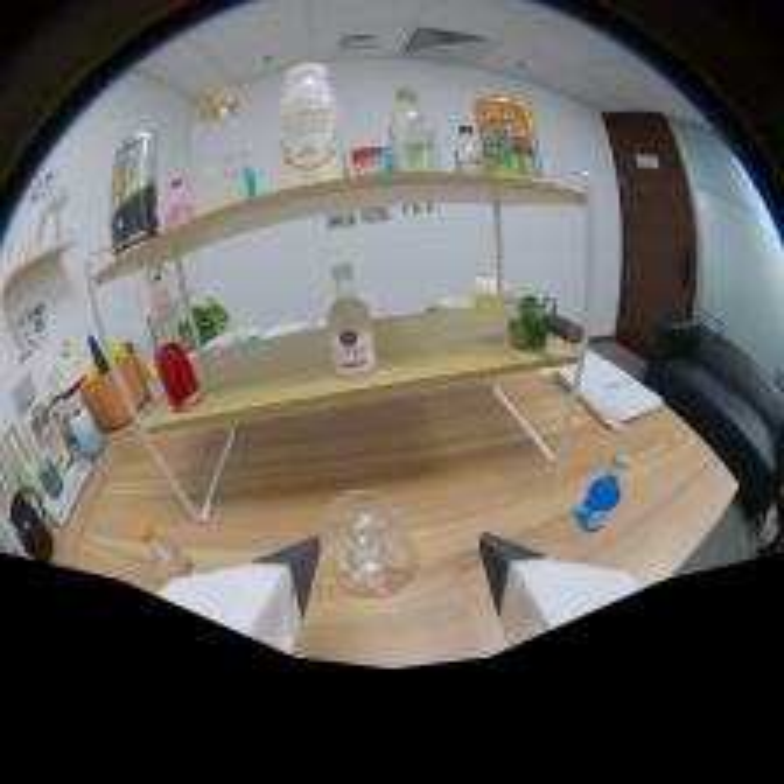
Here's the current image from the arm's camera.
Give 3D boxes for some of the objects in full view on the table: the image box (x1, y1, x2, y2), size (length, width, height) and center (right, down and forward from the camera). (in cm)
- blue bottle: [578, 452, 630, 532], [3.3, 2.8, 9.8], [21.5, 10.6, 24.4] cm

